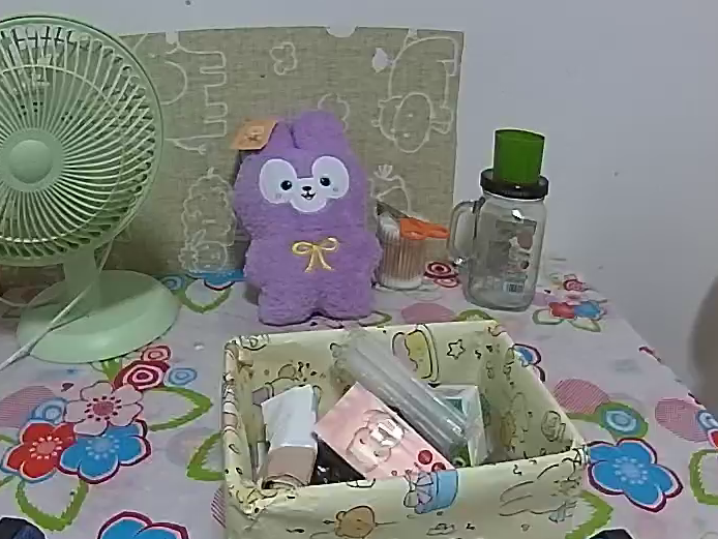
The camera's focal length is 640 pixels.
> Suppose the green desk fan gets nudged to the right in the picture; would it end up more centred? Format: JSON
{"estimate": "yes"}
> From the viewpoint of someone looking back toward the camera, is the green desk fan left of the purple plush toy? Format: JSON
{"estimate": "no"}
